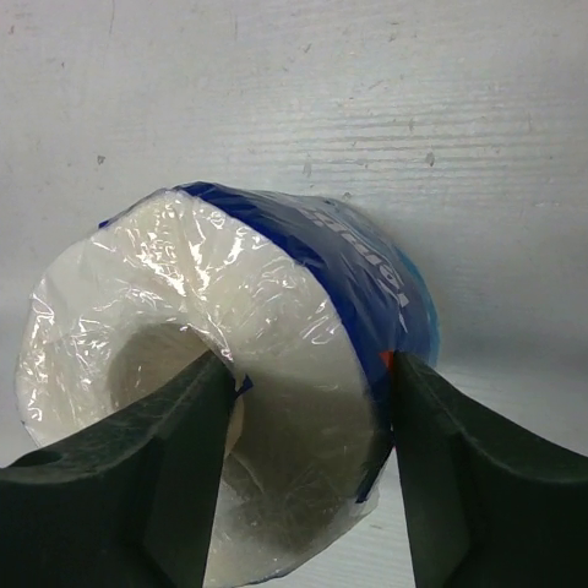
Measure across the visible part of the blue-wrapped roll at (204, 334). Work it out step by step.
True size ≈ 9.6 cm
Opposite edges: (89, 235), (377, 482)
Apparent size = sqrt((377 - 89)^2 + (482 - 235)^2) = 379 px
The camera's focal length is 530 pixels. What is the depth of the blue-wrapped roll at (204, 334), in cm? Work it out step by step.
Distance from the camera = focal length * true size / apparent size = 530 * 9.6 / 379 = 13.4 cm
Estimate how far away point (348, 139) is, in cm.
22.4
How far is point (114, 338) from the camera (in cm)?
14.0
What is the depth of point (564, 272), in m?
0.204
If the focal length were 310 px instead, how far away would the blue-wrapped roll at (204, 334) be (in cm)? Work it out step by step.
Distance from the camera = focal length * true size / apparent size = 310 * 9.6 / 379 = 7.9 cm
